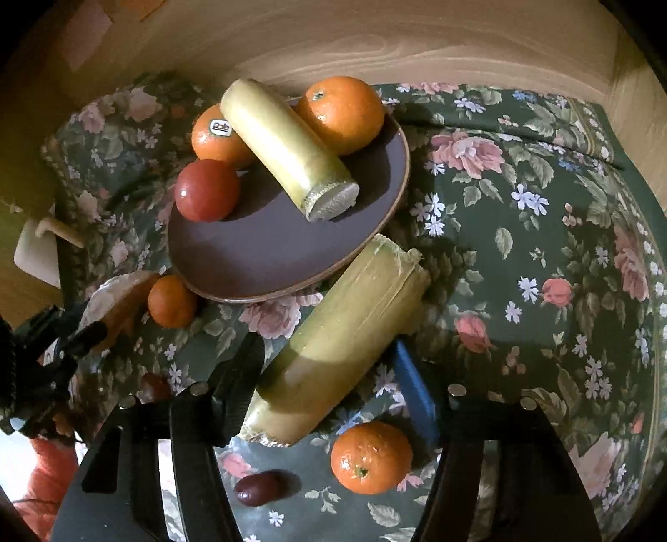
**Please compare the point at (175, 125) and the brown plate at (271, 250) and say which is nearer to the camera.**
brown plate at (271, 250)

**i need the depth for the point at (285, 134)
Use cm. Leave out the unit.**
12.5

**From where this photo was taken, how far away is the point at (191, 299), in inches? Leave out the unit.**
6.1

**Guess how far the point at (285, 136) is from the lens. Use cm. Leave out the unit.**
12.5

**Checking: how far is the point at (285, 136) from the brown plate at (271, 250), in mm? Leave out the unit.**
71

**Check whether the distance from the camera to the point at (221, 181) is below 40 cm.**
yes

